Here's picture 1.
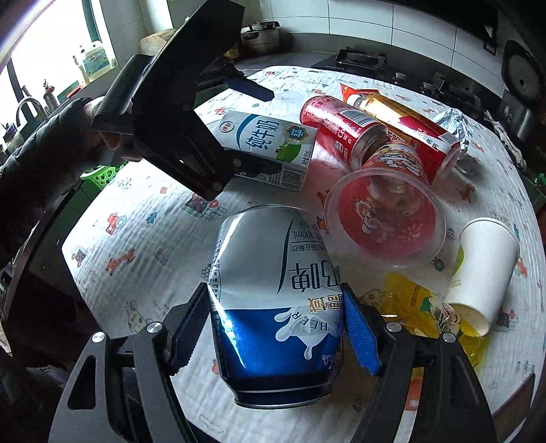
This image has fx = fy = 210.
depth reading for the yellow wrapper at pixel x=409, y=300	10.1 centimeters
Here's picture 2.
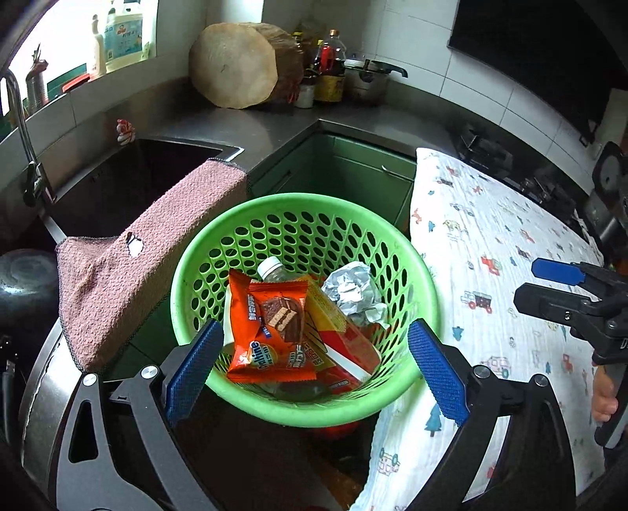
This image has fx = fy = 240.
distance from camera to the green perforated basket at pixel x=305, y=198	31.0 centimeters
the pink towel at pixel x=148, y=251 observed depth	25.3 centimeters
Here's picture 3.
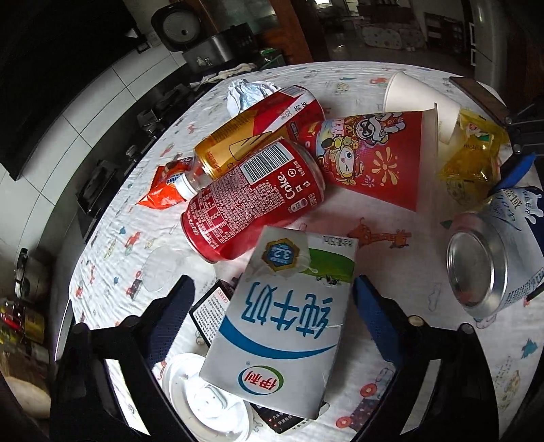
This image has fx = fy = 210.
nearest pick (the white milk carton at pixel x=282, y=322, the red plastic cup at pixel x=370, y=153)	the white milk carton
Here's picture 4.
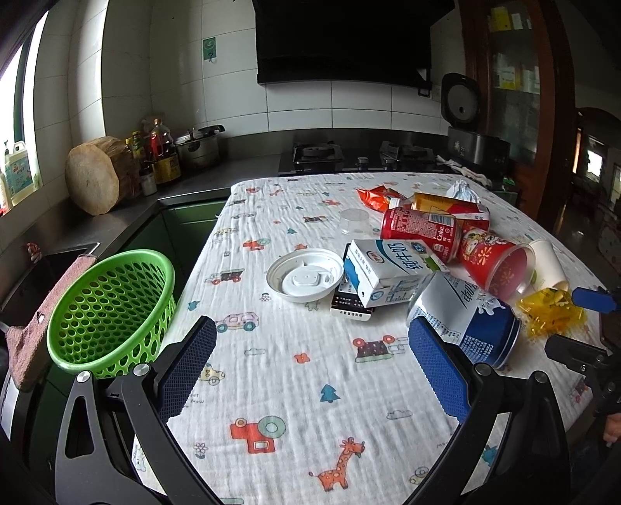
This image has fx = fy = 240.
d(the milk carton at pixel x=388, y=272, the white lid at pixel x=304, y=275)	11.7 centimeters
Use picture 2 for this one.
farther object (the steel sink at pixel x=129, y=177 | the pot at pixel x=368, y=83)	the pot
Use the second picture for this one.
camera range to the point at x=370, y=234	31.3 centimeters
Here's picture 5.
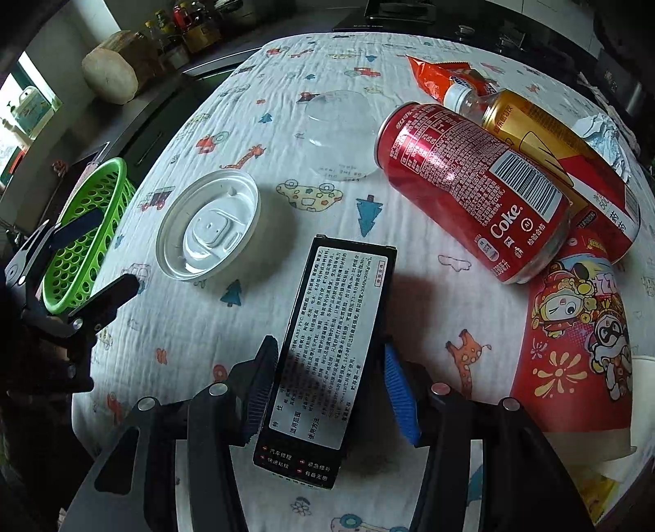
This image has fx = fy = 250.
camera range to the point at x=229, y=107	24.9 centimeters
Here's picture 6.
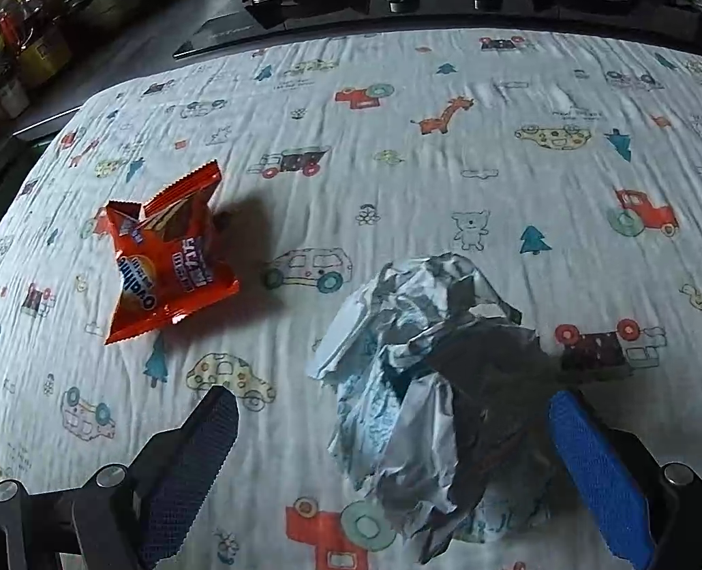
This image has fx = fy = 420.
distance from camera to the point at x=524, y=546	12.6 centimeters
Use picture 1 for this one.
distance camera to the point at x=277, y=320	9.2 centimeters
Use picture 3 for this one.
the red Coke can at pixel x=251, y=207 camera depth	14.4 centimeters
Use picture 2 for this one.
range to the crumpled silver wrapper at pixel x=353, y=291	27.9 centimeters
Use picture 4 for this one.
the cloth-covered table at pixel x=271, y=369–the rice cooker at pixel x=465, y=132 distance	113.7 centimeters
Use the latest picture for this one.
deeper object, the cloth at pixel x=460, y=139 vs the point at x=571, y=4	the point at x=571, y=4
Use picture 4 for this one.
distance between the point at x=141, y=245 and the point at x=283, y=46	102.6 centimeters
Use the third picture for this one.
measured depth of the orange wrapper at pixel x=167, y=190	25.2 centimeters
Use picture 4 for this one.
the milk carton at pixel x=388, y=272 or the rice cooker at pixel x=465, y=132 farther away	the rice cooker
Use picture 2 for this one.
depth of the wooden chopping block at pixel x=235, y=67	51.8 centimeters
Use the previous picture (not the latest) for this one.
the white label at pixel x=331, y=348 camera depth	11.1 centimeters
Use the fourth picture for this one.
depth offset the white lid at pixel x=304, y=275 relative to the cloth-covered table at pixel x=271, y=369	10.2 centimeters
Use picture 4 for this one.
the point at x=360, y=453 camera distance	12.9 centimeters
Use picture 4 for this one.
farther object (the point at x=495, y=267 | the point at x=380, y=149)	the point at x=380, y=149
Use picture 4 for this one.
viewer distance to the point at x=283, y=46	79.9 centimeters
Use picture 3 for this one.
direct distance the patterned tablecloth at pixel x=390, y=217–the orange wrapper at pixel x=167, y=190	26.1 centimeters
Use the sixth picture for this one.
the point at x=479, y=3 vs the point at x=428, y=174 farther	the point at x=479, y=3
